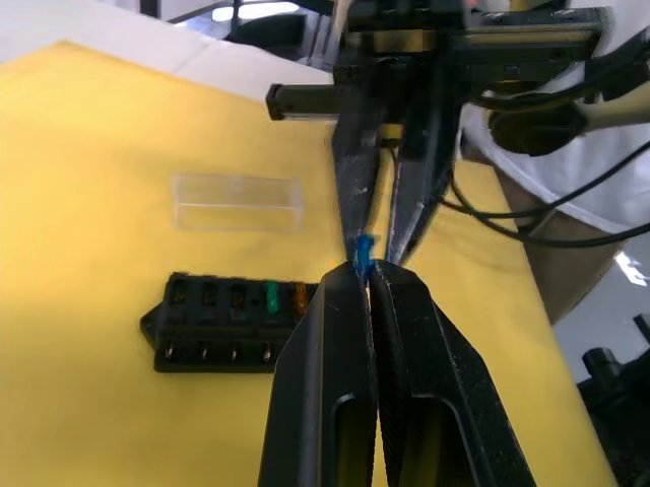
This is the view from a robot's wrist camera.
- How distant is the spot at (518, 335) from the spot at (405, 206), in cm? Roughly is fine. Number only.
= 22
- Give me the direct distance from the spot at (287, 90) to the spot at (256, 335). Answer in cm. Roughly is fine. Number only.
= 13
- Would you say the spot at (405, 206) or the spot at (518, 335) is farther from the camera?
= spot at (518, 335)
- Camera-to-spot at (287, 90) range, in cm? Roughly is fine. Number only.
= 21
- i need the depth for the spot at (485, 276)
Answer in cm. Roughly is fine. Number only.
= 33
- Along the camera's viewing axis, how much farther is the spot at (256, 335) than the spot at (435, 18), in cm? Roughly is fine. Number only.
= 7
- How far away does the spot at (351, 340) sit from the point where this was shot, in cm? Roughly is fine. Number only.
= 7
